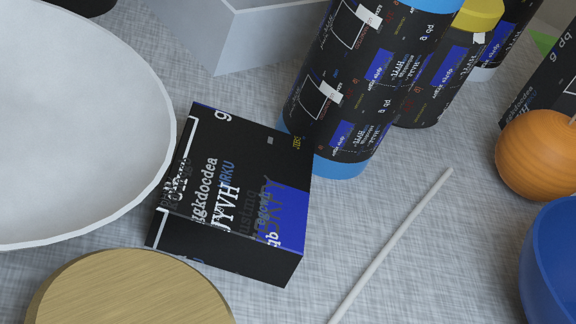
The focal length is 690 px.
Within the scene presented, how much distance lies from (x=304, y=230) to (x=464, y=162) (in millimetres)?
193

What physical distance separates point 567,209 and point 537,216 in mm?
42

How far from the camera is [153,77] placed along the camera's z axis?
0.381m

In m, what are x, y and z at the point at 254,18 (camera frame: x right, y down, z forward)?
(-0.022, -0.094, 0.446)

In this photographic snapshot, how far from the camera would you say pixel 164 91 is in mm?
376

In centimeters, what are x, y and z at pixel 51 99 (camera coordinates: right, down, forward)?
(-13.3, -3.5, 38.6)

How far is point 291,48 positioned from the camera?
50.1 centimetres

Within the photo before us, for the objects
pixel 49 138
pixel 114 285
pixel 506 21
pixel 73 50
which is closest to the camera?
pixel 114 285

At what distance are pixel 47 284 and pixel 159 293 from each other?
1.72 inches

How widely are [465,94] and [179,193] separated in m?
0.314

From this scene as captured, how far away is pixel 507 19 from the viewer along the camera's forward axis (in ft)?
1.788

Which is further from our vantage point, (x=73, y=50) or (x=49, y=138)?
(x=73, y=50)

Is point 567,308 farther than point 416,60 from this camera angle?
Yes

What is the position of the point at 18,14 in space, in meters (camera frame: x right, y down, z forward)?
(-0.154, -0.084, 0.392)

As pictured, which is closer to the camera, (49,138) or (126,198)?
(126,198)

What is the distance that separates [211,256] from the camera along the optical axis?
34.2 centimetres

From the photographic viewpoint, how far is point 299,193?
14.37 inches

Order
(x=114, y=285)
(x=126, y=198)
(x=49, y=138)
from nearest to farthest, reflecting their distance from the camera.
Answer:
(x=114, y=285), (x=126, y=198), (x=49, y=138)

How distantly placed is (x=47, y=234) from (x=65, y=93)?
114mm

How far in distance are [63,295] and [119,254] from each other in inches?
1.21

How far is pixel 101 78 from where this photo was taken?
15.44 inches

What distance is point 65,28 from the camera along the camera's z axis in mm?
397

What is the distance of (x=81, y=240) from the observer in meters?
0.331
